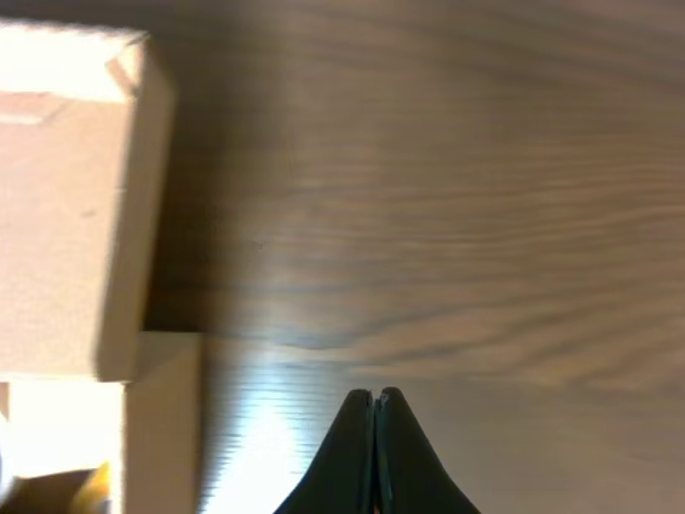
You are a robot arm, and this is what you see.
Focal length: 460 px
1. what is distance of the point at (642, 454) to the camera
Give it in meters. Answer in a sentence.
The distance between the lens and the point at (642, 454) is 0.294 meters.
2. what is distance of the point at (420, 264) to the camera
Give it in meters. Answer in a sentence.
Looking through the camera, the point at (420, 264) is about 0.288 meters away.
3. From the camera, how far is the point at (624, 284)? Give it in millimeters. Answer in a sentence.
The estimated depth of the point at (624, 284) from the camera is 286 millimeters.
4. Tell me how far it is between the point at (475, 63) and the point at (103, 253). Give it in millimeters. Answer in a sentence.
Going straight from the point at (475, 63) to the point at (103, 253) covers 230 millimeters.
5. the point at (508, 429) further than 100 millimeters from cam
Yes.
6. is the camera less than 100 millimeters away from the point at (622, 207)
No.
